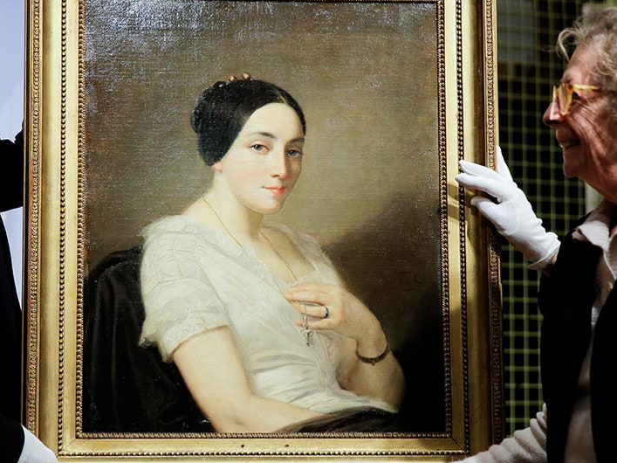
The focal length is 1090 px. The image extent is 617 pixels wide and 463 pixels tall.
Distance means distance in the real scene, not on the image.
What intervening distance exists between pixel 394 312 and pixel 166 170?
558mm

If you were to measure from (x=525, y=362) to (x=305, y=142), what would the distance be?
6.62 ft

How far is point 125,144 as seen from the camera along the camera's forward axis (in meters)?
2.22

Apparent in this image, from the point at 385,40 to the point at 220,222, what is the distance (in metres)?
0.52

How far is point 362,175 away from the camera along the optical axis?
90.1 inches

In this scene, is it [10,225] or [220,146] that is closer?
[220,146]

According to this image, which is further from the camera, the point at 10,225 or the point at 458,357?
the point at 10,225

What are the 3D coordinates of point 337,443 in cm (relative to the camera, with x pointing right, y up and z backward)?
(6, -43, -224)

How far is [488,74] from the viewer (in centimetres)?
229

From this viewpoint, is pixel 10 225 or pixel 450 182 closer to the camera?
pixel 450 182

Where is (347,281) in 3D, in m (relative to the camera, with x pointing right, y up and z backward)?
(0.08, -0.10, -2.28)

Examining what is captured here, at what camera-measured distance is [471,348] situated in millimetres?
2284

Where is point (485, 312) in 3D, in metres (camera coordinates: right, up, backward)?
(0.37, -0.17, -2.29)

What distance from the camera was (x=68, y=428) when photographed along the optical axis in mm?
2150

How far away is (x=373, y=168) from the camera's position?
2292 mm

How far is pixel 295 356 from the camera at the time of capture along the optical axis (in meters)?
2.24

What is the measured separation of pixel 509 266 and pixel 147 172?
2121 millimetres

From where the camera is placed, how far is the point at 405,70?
231cm

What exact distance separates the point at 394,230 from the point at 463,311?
221mm

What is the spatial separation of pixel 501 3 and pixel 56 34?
2304mm

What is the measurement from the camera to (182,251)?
2225 mm
